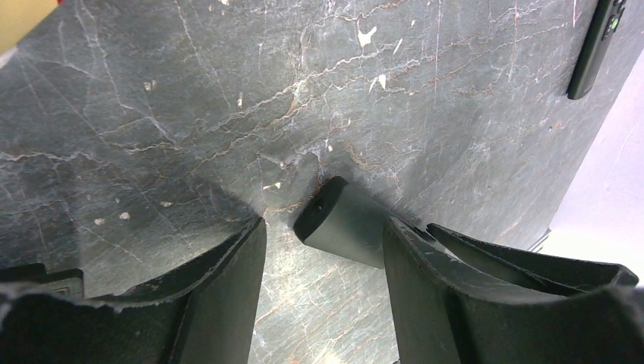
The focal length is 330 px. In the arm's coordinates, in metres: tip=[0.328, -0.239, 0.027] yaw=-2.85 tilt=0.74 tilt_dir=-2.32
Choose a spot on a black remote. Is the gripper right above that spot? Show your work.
Black remote: pixel (602, 26)
Where the gripper would land: (299, 205)
Gap right in the picture ≈ 0.331 m
Gap up in the picture ≈ 0.065 m
Picture right, in the arm's axes = (cos(yaw), sin(yaw)) = (cos(-2.85), sin(-2.85)) = (-0.958, -0.287)
Picture up, in the arm's axes = (-sin(yaw), cos(yaw)) = (0.287, -0.958)
Move = gap right * picture right + gap up * picture up = 0.331 * (-0.958, -0.287) + 0.065 * (0.287, -0.958) = (-0.298, -0.157) m
New position = tip + move = (0.328, -0.239) + (-0.298, -0.157) = (0.030, -0.396) m
Distance to move = sqrt((-0.298)^2 + (-0.157)^2) = 0.337 m
Lined up (within 0.02 m)? 0.337 >= 0.02, so no
